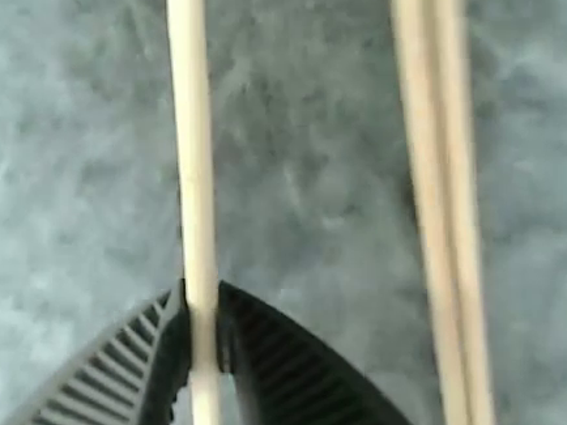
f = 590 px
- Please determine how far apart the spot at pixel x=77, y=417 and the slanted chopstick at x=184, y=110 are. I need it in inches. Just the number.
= 2.3
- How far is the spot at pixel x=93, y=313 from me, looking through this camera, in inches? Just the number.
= 5.7
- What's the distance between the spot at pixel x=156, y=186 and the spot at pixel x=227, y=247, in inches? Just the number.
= 0.9
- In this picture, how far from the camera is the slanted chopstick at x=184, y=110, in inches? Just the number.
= 4.6
